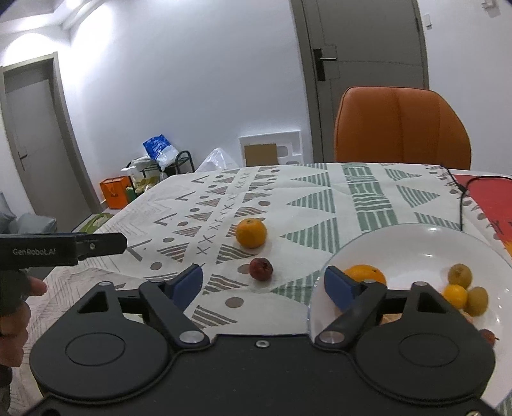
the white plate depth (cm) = 20.8
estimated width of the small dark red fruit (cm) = 2.5
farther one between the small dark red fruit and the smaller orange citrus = small dark red fruit
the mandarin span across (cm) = 3.9
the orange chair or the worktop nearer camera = worktop
